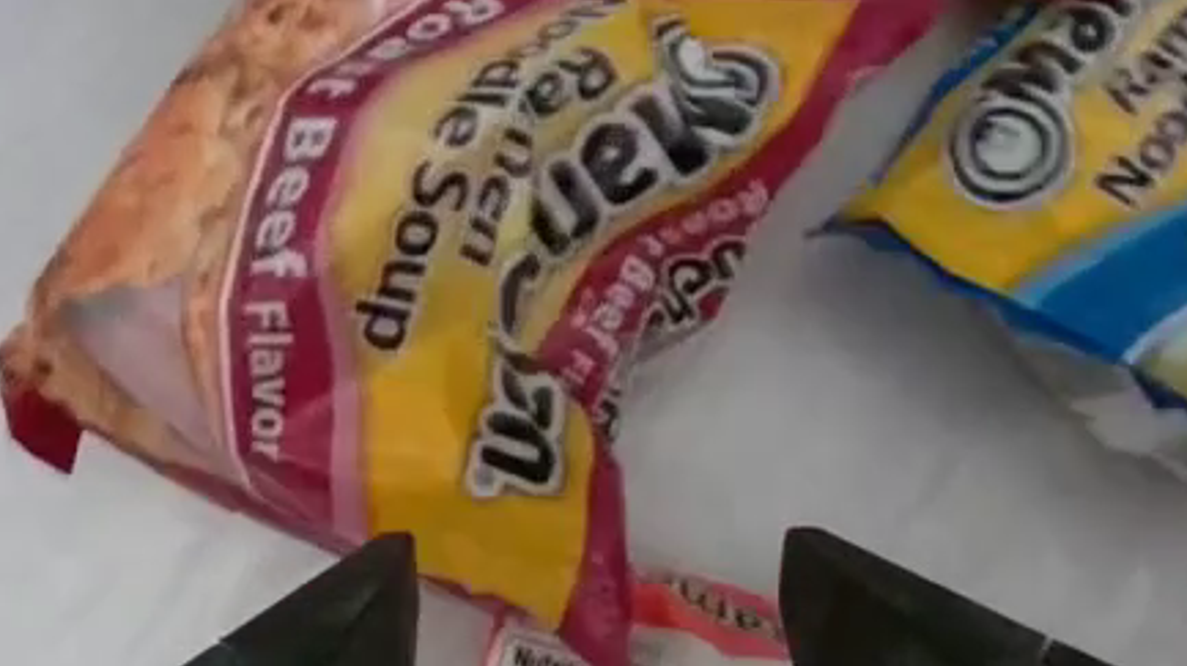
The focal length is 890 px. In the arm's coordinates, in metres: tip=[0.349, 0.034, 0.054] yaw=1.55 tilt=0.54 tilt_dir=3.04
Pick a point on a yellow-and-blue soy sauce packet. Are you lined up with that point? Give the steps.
Yellow-and-blue soy sauce packet: pixel (1139, 176)
Going straight down, the gripper lands at: (588, 583)
Gap right in the image ≈ 0.097 m
Gap up in the image ≈ 0.068 m
Image right, in the arm's axes = (cos(yaw), sin(yaw)) = (cos(1.55), sin(1.55)) = (0.021, 1.000)
Image up, in the arm's axes = (-sin(yaw), cos(yaw)) = (-1.000, 0.021)
Move = gap right × image right + gap up × image up = 0.097 × (0.021, 1.000) + 0.068 × (-1.000, 0.021) = (-0.066, 0.098) m
Target = tip + move = (0.349, 0.034) + (-0.066, 0.098) = (0.283, 0.132) m
Length of the move = √((-0.066)² + 0.098²) = 0.118 m
Lined up (within 0.02 m)? 0.118 ≥ 0.02, so no
